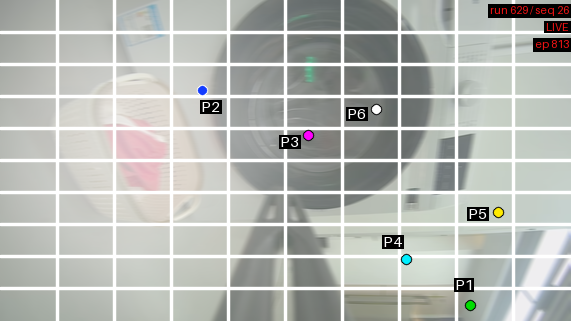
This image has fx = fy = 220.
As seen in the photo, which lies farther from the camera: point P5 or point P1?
point P1
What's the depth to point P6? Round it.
47 centimeters
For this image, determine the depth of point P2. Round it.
50 centimeters
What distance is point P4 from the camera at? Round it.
266 centimeters
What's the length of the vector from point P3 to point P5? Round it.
118 centimeters
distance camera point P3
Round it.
53 centimeters
